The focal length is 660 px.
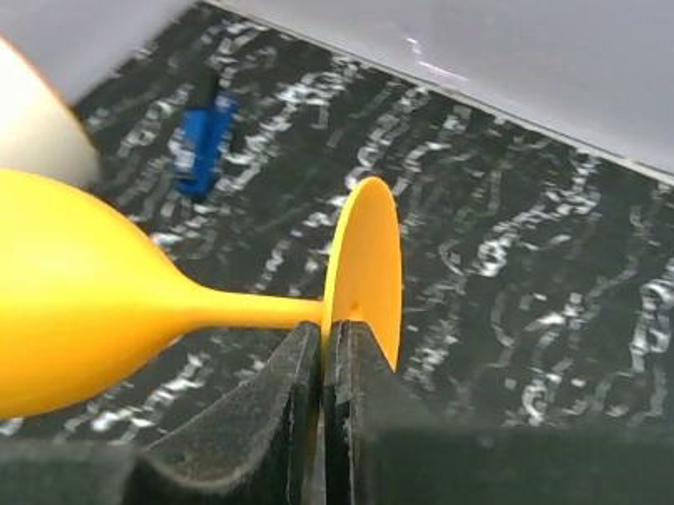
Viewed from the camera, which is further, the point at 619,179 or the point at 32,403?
the point at 619,179

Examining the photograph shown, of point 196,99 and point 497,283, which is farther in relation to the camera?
point 196,99

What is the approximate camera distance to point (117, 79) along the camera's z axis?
0.868 meters

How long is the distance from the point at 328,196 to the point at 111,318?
1.775 feet

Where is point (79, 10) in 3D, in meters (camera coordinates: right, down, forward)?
(-0.322, -0.303, 0.835)

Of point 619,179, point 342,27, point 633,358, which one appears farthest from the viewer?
point 342,27

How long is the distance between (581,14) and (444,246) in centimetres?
26.7

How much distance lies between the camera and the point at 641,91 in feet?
2.154

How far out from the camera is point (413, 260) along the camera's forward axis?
658 millimetres

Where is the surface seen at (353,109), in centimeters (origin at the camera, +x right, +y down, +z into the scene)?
(2.0, -17.0, 78.7)

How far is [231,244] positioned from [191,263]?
4.5 centimetres

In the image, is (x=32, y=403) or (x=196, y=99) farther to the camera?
(x=196, y=99)

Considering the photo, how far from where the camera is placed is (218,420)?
0.087 metres

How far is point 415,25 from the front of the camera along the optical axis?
30.63 inches

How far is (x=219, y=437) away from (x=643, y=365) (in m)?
0.569

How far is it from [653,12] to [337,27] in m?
0.396

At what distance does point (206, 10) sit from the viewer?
93.1 cm

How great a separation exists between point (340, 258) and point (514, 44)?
629 mm

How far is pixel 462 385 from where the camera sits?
1.893ft

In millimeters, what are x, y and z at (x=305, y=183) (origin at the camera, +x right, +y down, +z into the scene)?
(-35, -76, 730)

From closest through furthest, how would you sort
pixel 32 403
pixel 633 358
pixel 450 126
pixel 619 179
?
pixel 32 403 → pixel 633 358 → pixel 619 179 → pixel 450 126

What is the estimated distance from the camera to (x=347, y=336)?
12.7 centimetres

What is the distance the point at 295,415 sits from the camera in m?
0.098
